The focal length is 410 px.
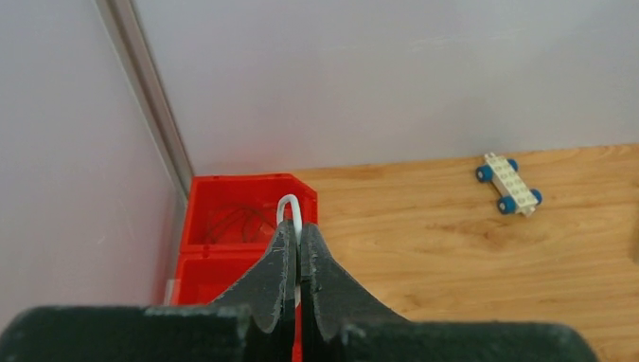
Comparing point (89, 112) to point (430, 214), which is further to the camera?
point (430, 214)

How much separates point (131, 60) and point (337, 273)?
0.451 meters

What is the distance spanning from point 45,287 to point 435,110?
529mm

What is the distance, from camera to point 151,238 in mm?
504

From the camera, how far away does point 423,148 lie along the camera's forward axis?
68.0 centimetres

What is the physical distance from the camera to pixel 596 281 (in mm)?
582

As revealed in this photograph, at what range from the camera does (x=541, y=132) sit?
68.4 cm

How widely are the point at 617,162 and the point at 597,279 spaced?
9.54 inches

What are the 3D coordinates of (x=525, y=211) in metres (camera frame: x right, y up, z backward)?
(0.310, -0.046, -0.627)

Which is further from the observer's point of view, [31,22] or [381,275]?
[381,275]

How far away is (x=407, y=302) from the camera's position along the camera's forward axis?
1.831 ft

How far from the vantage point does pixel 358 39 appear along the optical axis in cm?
50.0

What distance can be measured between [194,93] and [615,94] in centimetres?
62.2

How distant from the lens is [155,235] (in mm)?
521

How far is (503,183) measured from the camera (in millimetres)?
648

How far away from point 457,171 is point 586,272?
232 mm

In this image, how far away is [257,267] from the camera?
10.0cm

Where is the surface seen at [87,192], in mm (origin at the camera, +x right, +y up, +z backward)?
(-205, -10, -351)

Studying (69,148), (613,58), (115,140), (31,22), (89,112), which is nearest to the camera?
(31,22)

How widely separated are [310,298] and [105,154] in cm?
37.6

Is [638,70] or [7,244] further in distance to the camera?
[638,70]

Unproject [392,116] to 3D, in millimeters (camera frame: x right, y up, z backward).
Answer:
(107, 96, -614)

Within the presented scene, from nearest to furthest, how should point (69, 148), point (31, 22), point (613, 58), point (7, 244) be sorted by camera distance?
point (7, 244)
point (31, 22)
point (69, 148)
point (613, 58)
